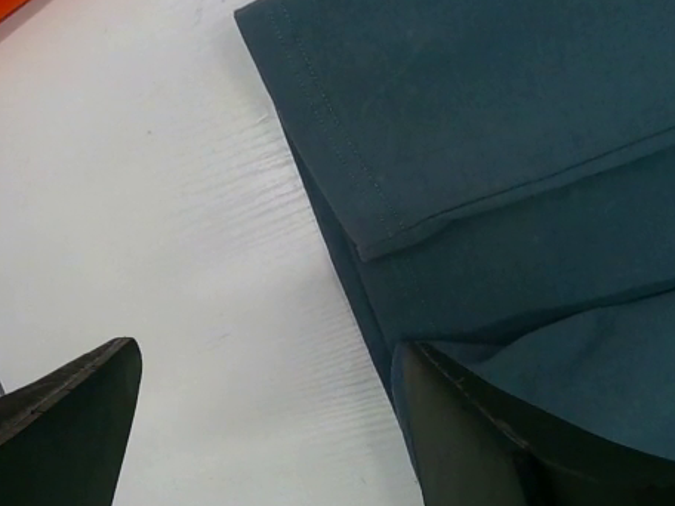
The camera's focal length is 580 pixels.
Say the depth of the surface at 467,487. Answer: 9.8 cm
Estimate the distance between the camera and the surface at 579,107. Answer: 22.9 cm
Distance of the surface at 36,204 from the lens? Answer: 28.6 cm
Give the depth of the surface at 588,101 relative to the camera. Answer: 22.9 cm
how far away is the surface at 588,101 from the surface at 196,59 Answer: 16.5 cm
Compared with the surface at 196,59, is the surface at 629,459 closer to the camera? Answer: yep
